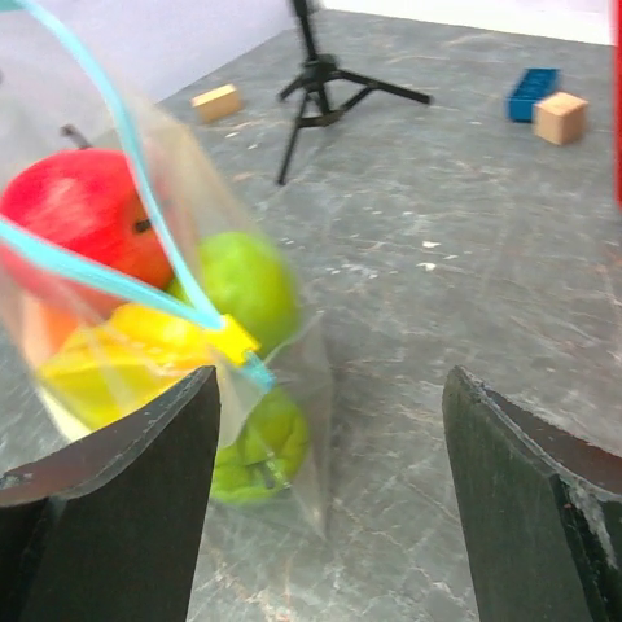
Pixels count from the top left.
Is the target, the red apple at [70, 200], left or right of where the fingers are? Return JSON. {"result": "left"}
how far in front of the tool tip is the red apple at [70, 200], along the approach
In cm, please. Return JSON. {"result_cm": 9.9}
